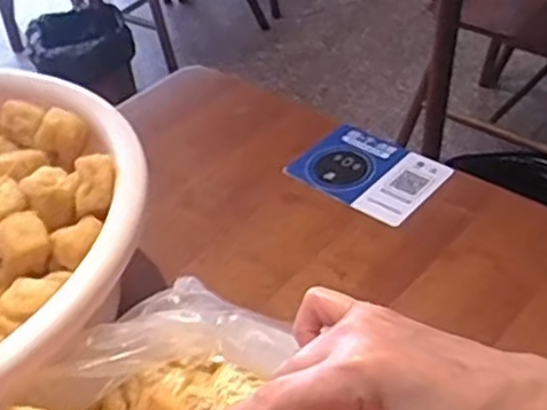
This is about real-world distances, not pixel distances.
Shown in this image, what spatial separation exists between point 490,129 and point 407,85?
56.8 cm

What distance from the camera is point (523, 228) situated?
55.0cm

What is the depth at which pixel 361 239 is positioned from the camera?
1.875ft

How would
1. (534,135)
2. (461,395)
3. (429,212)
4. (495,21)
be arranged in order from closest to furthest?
(461,395)
(429,212)
(495,21)
(534,135)

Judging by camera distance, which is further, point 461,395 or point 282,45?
point 282,45

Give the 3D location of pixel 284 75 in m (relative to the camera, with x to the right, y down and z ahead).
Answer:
(0.039, -0.428, 2.389)

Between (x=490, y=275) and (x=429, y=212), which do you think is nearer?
(x=490, y=275)

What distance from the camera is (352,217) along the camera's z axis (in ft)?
1.948

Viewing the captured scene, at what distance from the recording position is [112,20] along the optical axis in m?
2.153

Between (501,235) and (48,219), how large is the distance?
1.082ft

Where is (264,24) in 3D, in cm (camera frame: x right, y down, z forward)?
(-3.2, -65.7, 264.7)

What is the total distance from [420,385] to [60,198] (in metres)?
0.266

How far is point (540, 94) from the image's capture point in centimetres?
201.5

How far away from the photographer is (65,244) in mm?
446

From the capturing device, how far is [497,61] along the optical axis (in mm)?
2025

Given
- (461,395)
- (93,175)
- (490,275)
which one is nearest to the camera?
(461,395)

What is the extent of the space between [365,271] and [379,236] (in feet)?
0.129

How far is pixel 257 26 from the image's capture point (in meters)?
2.619

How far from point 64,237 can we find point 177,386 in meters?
0.127

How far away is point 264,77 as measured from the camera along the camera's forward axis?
2.363m

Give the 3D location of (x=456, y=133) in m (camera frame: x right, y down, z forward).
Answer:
(0.476, -0.186, 1.853)

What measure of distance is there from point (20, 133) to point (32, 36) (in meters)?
1.748

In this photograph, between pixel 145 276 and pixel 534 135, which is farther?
pixel 534 135
